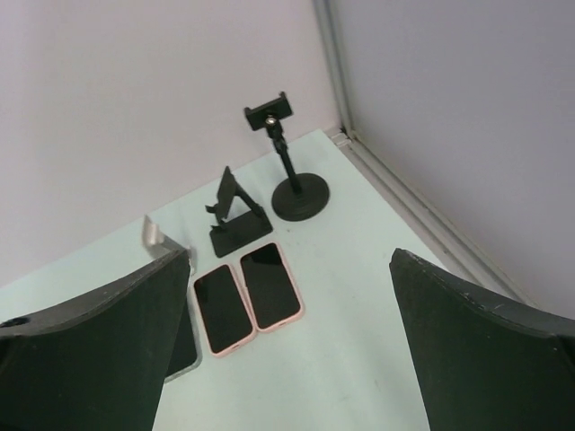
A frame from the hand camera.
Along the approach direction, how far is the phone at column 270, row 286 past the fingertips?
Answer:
Something like 0.179 m.
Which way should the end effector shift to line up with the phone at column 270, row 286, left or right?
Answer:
Pretty sure it's left.
